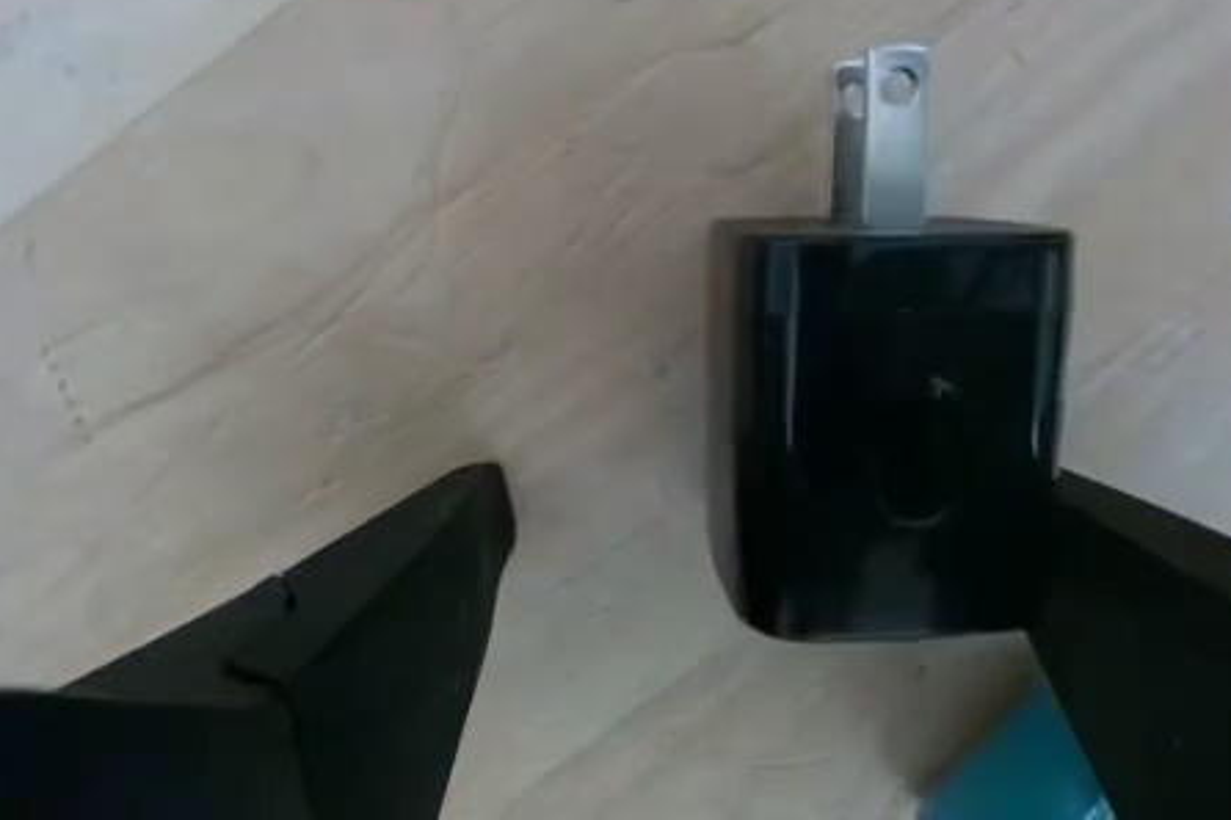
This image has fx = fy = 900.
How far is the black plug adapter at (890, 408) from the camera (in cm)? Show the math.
Actual span ≈ 5.8 cm
Opposite edges: (890, 45), (890, 639)
Span in the image = 639 - 45 = 594 px
Depth = focal length · actual span / span in the image = 900 · 5.8 / 594 = 8.8 cm
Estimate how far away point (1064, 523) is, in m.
0.090
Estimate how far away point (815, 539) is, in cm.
8.5
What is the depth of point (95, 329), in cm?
10.5
